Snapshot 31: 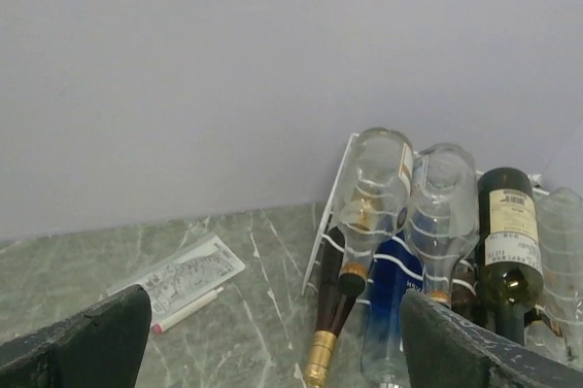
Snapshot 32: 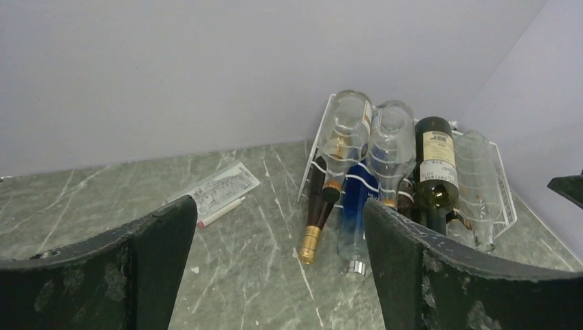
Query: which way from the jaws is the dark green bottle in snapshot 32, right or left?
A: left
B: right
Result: B: right
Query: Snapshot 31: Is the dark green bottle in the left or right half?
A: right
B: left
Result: A: right
